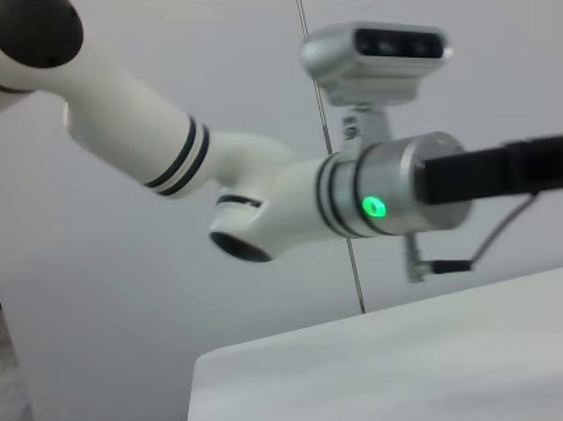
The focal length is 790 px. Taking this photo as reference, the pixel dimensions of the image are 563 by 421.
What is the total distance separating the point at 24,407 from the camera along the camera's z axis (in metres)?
2.91

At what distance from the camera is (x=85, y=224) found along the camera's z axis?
0.85m

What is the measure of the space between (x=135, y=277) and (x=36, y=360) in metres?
0.14

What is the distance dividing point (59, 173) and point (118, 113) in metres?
0.36

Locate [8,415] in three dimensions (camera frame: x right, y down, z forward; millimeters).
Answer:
(-955, 721, 2869)

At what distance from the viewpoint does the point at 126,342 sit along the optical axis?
34.34 inches

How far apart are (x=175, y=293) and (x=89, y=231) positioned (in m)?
0.11

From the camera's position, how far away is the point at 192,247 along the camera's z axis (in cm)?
86.2

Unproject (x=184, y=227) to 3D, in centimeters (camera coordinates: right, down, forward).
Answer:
(-10.4, 1.8, 85.9)

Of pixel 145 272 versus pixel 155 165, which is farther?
pixel 145 272

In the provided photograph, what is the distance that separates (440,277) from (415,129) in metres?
0.17

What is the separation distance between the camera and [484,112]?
2.803 ft

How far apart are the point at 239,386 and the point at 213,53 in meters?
0.34

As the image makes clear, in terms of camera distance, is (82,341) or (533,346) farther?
(82,341)

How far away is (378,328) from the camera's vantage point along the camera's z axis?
792mm

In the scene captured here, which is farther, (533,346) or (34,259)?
(34,259)

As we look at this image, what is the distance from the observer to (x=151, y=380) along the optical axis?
2.887ft

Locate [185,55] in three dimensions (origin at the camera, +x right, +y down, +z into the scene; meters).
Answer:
(-0.098, -0.159, 0.829)

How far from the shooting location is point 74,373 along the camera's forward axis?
2.870ft

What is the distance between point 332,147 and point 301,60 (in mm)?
96

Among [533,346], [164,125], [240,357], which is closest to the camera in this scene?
[164,125]

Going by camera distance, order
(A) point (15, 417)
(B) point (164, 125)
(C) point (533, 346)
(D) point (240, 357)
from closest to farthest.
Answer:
1. (B) point (164, 125)
2. (C) point (533, 346)
3. (D) point (240, 357)
4. (A) point (15, 417)

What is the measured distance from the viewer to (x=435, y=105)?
2.793 ft
